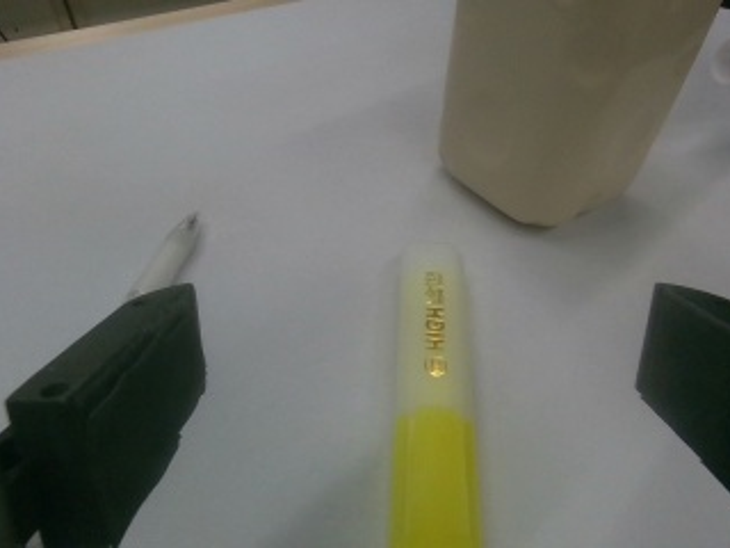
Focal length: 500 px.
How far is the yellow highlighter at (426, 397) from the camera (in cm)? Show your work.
True size ≈ 2.4 cm
Edges: (398, 397), (473, 397)
Size in pixels = 473 − 398 = 75 px
Distance = focal length × true size ÷ size in pixels = 500 × 2.4 ÷ 75 = 16.0 cm
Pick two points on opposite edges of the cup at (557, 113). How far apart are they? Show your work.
True size ≈ 9.7 cm
Edges: (443, 113), (669, 113)
Size in pixels = 669 − 443 = 226 px
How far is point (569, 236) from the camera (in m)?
0.233
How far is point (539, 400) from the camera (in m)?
0.171
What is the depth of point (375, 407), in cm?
16.7
